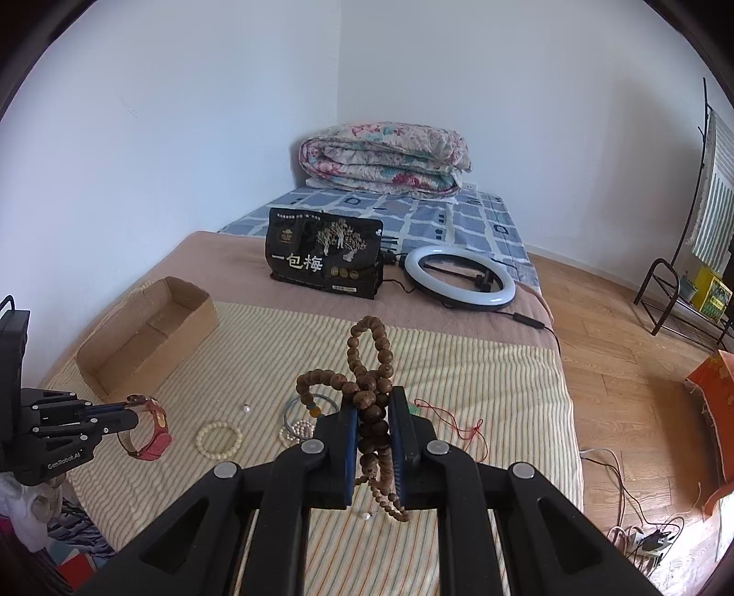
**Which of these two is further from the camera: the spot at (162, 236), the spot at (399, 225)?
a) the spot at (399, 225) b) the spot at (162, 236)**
a

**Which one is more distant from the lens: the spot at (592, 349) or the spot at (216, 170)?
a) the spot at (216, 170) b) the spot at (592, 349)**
b

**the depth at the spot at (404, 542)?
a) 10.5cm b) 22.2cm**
b

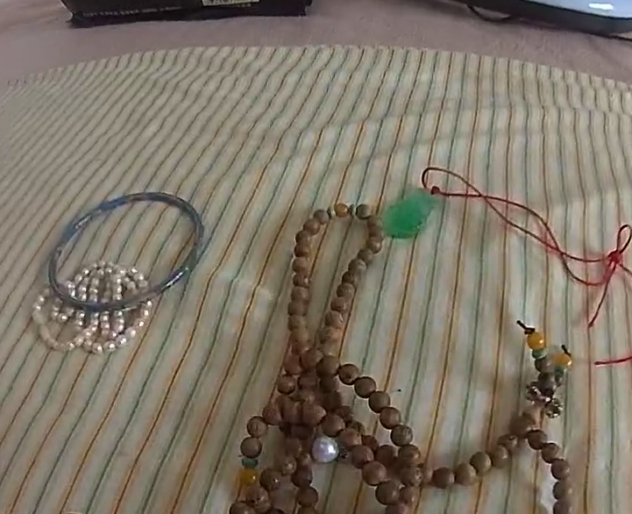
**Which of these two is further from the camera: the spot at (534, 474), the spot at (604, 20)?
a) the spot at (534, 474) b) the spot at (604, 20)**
b

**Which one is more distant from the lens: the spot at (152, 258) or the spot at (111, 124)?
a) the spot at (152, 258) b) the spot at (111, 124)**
b

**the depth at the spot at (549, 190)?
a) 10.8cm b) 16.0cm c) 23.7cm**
c

